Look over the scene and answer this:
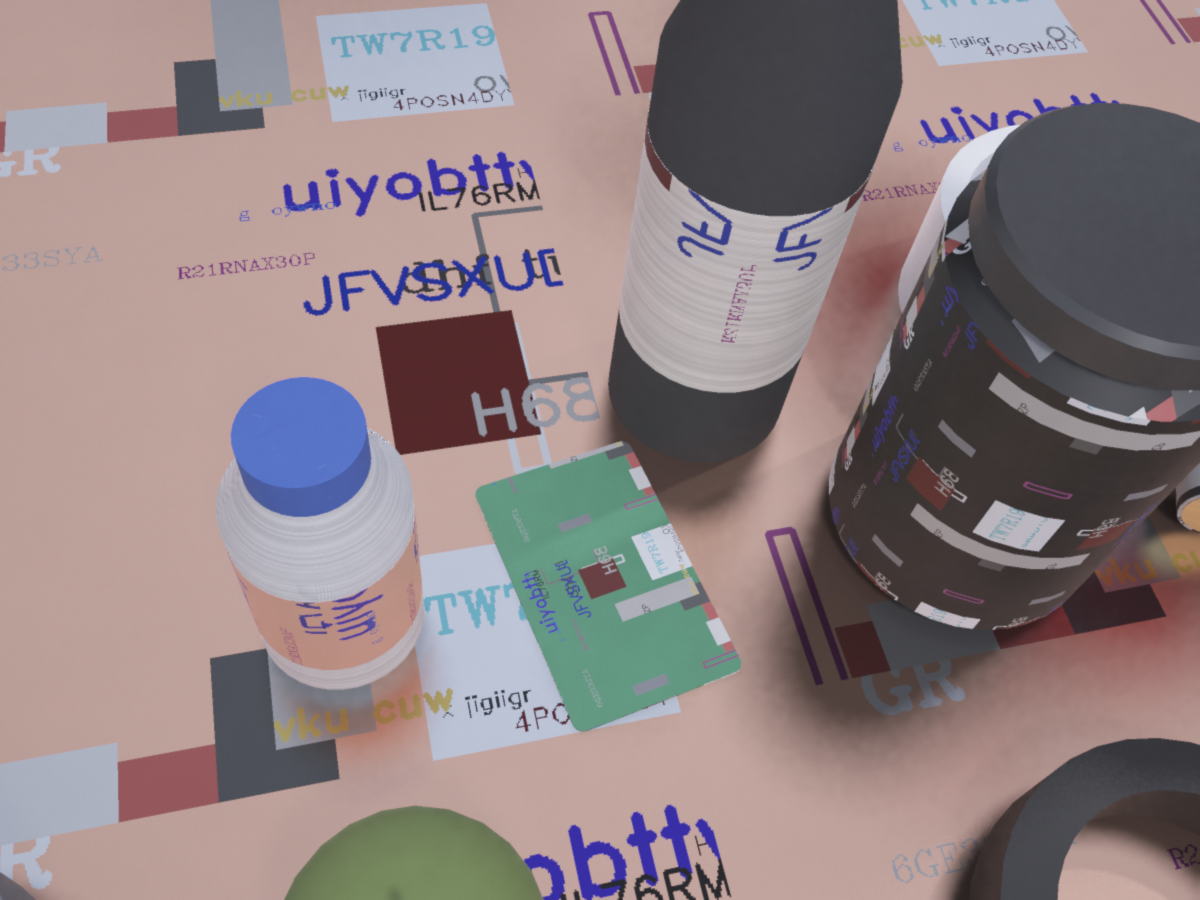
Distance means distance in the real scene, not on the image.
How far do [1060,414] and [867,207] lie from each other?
207 mm

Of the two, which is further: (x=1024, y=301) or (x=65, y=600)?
(x=65, y=600)

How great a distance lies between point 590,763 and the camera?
0.330 metres

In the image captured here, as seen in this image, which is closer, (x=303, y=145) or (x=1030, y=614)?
(x=1030, y=614)

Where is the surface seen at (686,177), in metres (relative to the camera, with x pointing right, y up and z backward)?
(0.021, 0.067, -0.291)

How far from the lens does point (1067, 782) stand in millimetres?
313

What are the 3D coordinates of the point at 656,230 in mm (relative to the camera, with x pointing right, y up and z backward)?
(15, 59, -314)

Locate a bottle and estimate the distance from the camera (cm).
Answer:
(322, 534), 27.3 cm

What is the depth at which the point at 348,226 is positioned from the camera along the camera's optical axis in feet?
1.407

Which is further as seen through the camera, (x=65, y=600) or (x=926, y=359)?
(x=65, y=600)

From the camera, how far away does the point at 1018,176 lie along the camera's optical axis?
0.886ft

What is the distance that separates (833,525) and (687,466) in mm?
51

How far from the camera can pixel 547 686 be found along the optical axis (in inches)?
13.42

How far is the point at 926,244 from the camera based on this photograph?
0.404 m

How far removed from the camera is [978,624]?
353 millimetres

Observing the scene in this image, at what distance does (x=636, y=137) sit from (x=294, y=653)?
0.252 m

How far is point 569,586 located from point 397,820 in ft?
0.346

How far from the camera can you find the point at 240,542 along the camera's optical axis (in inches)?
10.95
